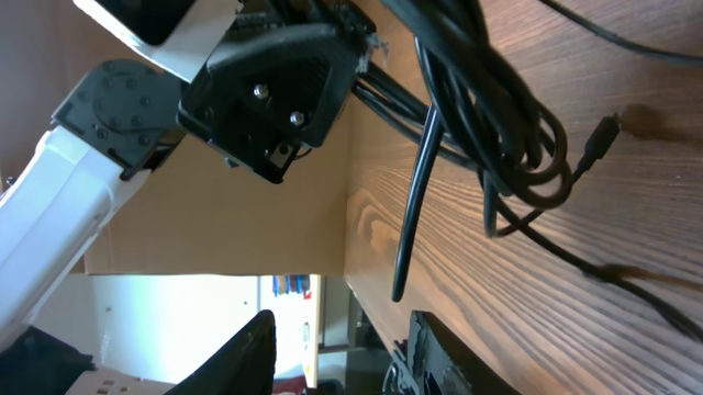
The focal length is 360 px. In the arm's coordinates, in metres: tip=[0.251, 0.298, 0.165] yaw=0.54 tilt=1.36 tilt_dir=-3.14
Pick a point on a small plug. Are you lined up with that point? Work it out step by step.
Small plug: pixel (603, 138)
Where the gripper would land if lowered straight down: right of the picture
Offset right in the picture ≈ -0.068 m
Offset up in the picture ≈ 0.081 m
Picture right, in the arm's axes = (cos(yaw), sin(yaw)) = (cos(0.54), sin(0.54)) = (0.858, 0.514)
Picture up, in the arm's axes = (-sin(yaw), cos(yaw)) = (-0.514, 0.858)
Move = offset right × picture right + offset up × picture up = -0.068 × (0.858, 0.514) + 0.081 × (-0.514, 0.858) = (-0.100, 0.035) m
New position = tip + move = (0.251, 0.298) + (-0.100, 0.035) = (0.151, 0.333) m
Distance to move = √((-0.100)² + 0.035²) = 0.106 m
Lined up (within 0.02 m)? 0.106 ≥ 0.02, so no
